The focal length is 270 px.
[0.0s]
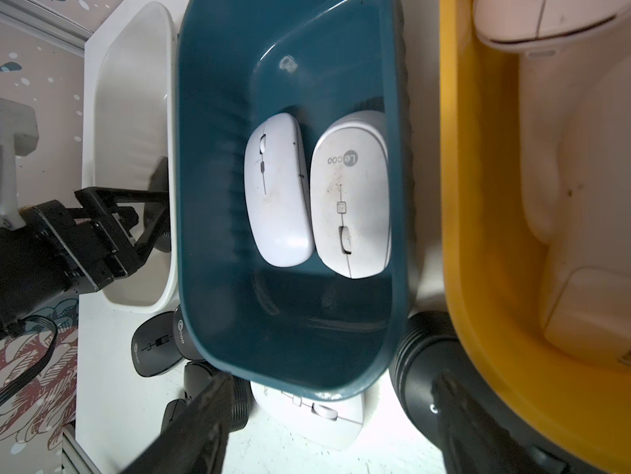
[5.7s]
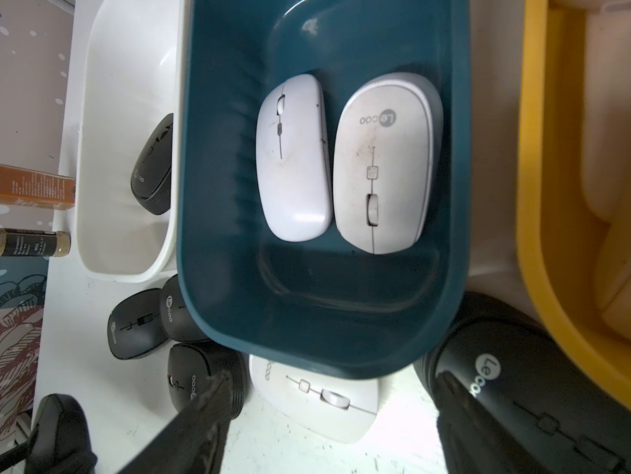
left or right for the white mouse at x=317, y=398 left
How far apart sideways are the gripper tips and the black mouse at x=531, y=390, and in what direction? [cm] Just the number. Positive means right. 8.0
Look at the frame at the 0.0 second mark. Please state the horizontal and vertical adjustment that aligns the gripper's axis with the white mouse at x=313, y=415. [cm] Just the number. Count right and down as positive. (-1.4, 9.0)
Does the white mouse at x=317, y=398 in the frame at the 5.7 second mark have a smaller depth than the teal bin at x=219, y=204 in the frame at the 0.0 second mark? yes
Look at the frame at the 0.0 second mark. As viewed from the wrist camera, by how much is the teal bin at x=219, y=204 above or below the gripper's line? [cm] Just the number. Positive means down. -1.2
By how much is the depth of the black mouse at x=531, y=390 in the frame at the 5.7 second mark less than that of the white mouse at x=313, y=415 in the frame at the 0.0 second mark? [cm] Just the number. 6.8
